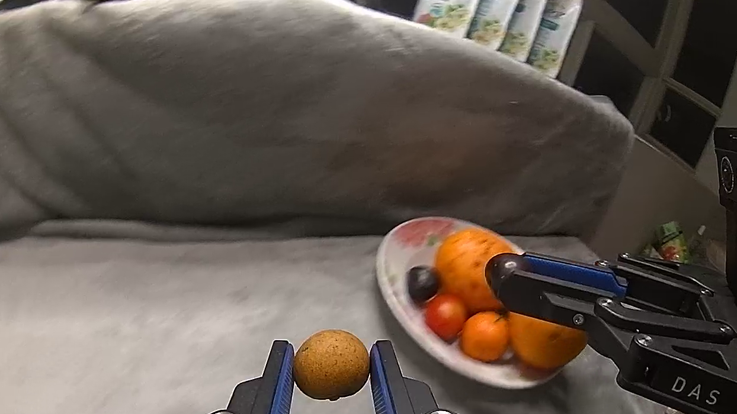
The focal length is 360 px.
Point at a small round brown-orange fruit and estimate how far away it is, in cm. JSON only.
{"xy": [331, 365], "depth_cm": 10.9}
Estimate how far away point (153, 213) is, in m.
0.272
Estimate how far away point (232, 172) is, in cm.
25.7
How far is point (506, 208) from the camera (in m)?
0.373
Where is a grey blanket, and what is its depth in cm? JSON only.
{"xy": [102, 338], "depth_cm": 19.7}
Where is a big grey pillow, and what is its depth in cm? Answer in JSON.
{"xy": [233, 113], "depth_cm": 22.7}
